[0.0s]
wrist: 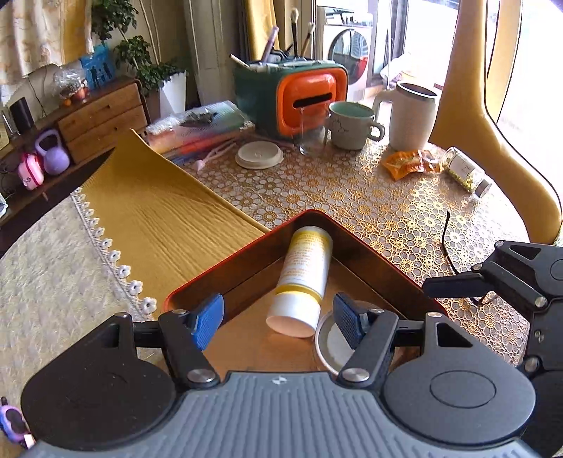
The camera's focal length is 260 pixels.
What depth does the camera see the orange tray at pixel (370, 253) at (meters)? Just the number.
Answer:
0.238
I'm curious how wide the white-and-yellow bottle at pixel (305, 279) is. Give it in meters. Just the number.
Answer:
0.043
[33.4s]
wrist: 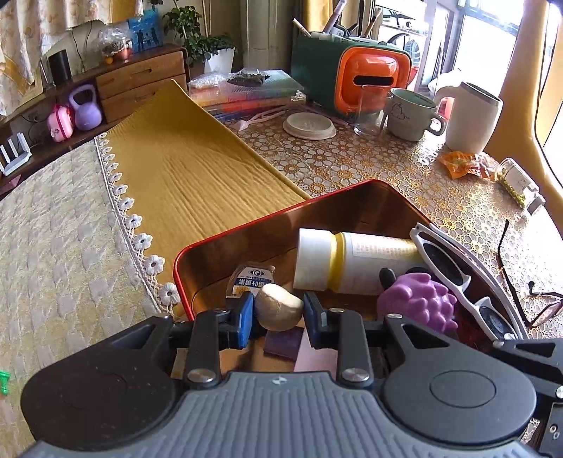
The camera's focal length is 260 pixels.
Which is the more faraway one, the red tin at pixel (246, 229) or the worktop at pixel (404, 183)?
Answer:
worktop
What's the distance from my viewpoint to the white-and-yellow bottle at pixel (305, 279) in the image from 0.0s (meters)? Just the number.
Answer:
0.226
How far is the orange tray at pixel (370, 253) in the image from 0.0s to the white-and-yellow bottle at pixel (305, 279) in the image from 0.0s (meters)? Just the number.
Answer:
0.068
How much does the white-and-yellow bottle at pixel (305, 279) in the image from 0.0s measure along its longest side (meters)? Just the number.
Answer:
0.110
